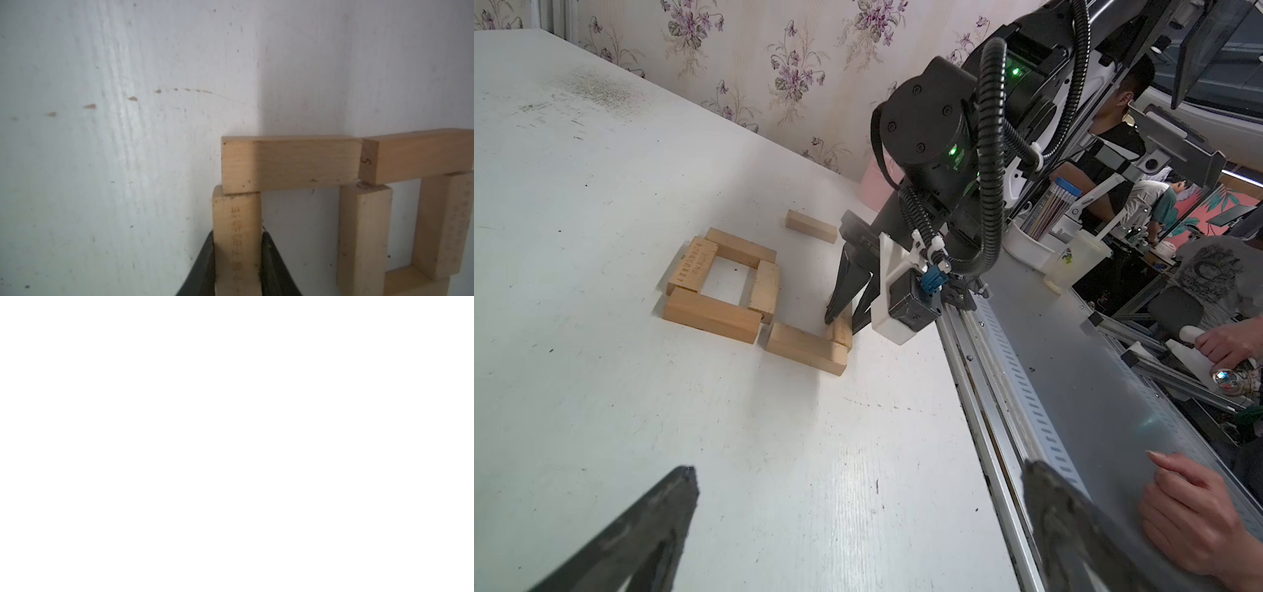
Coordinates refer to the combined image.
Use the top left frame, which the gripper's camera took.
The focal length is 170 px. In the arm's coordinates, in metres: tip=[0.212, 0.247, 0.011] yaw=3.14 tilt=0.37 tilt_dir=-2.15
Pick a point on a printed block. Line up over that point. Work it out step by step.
Printed block: at (237, 256)
Spot straight below the gripper: (236, 242)
Gap right in the picture ≈ -0.003 m
Gap up in the picture ≈ 0.002 m
Picture right, in the arm's axes = (cos(yaw), sin(yaw)) = (cos(3.14), sin(3.14)) = (-1.000, 0.002)
Picture up, in the arm's axes = (-sin(yaw), cos(yaw)) = (-0.002, -1.000)
Move = gap right × picture right + gap up × picture up = -0.003 × (-1.000, 0.002) + 0.002 × (-0.002, -1.000) = (0.003, -0.002) m
New position = tip + move = (0.212, 0.247) + (0.003, -0.002) = (0.215, 0.245) m
Distance to move = √(0.003² + (-0.002)²) = 0.004 m
Lined up to begin with (within 0.02 m)? 0.004 < 0.02, so yes
